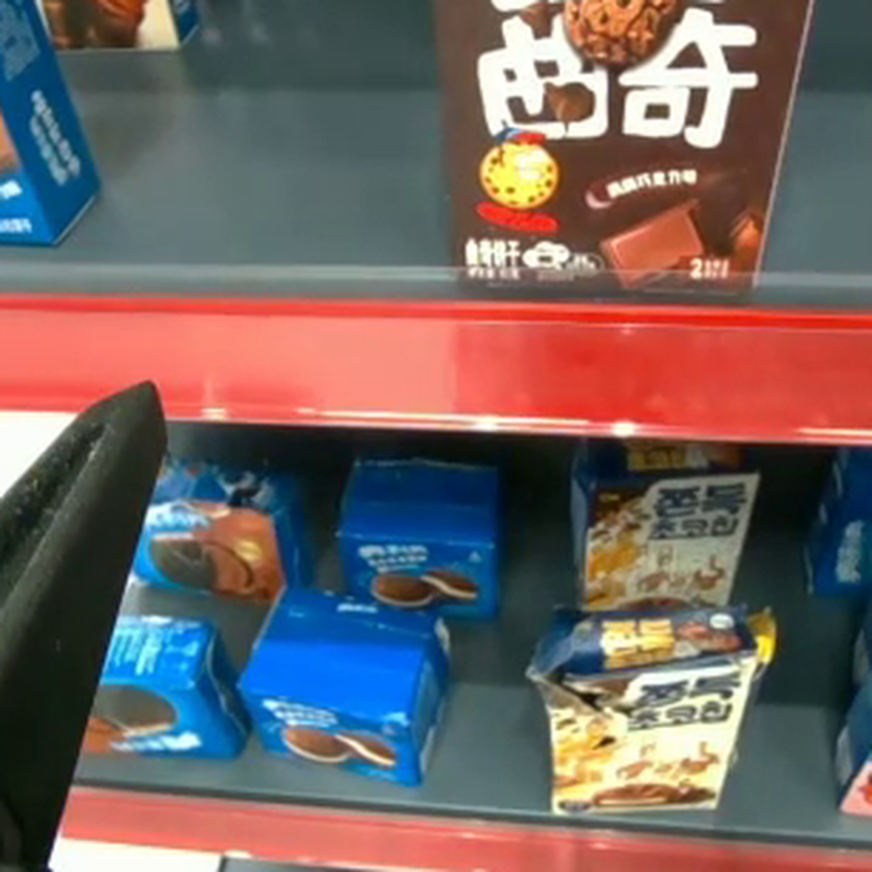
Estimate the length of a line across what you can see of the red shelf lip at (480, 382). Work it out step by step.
Actual span ≈ 4.0 cm
Edges: (479, 428), (483, 303)
Span in the image = √((483 - 479)² + (428 - 303)²) = 125 px
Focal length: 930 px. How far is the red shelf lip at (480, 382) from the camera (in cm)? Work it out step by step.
Depth = focal length × actual span / span in the image = 930 × 4.0 / 125 = 29.8 cm
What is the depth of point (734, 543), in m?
0.59
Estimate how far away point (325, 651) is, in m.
0.55
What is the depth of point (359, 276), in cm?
28.5
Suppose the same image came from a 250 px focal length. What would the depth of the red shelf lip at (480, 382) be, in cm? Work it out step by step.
Depth = focal length × actual span / span in the image = 250 × 4.0 / 125 = 8.0 cm
